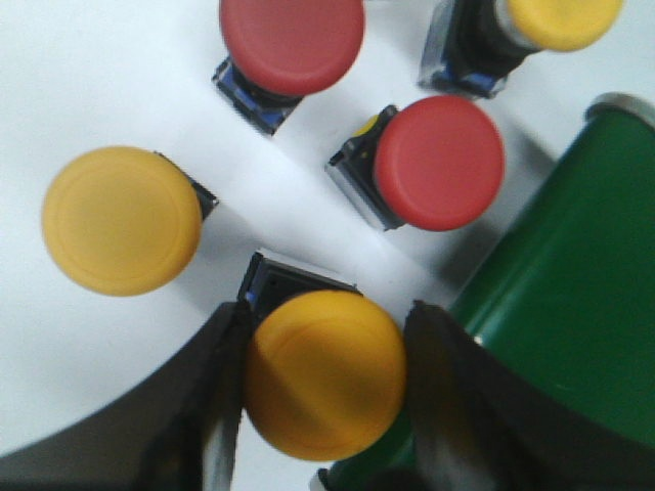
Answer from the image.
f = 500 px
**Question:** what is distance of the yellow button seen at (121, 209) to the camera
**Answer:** ~12.7 cm

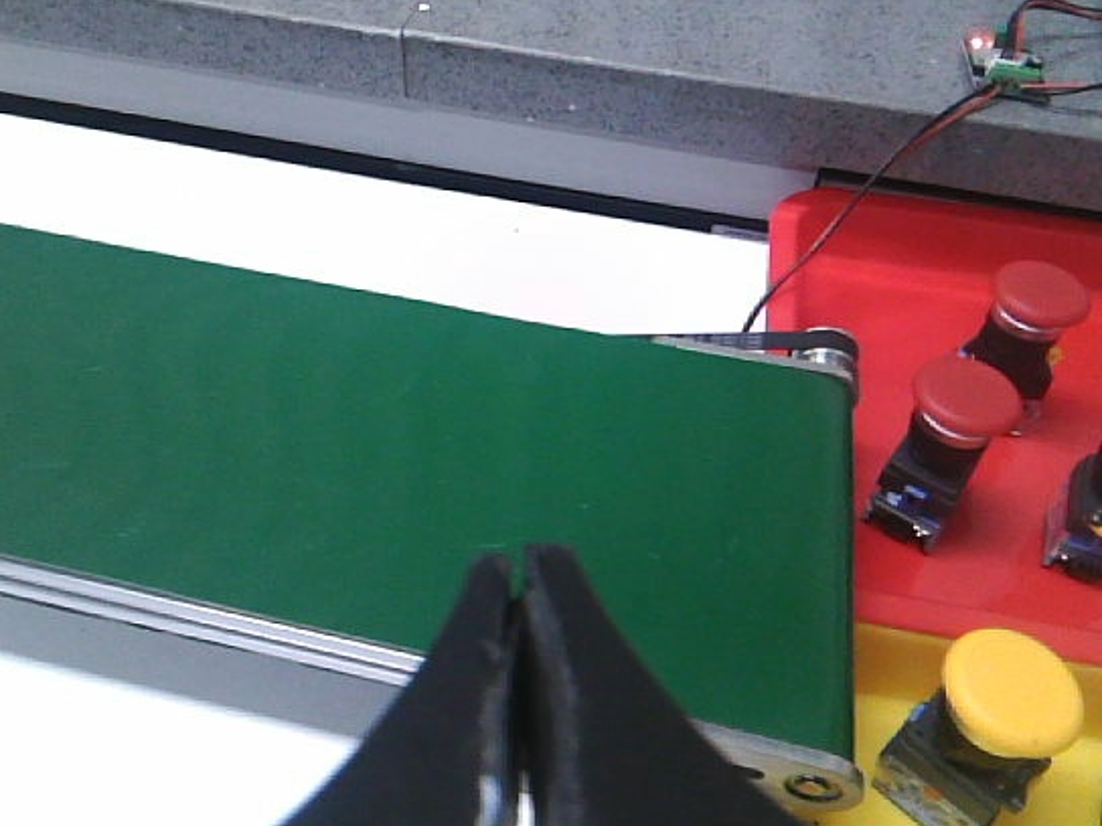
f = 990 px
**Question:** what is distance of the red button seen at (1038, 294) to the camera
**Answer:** ~40.1 cm

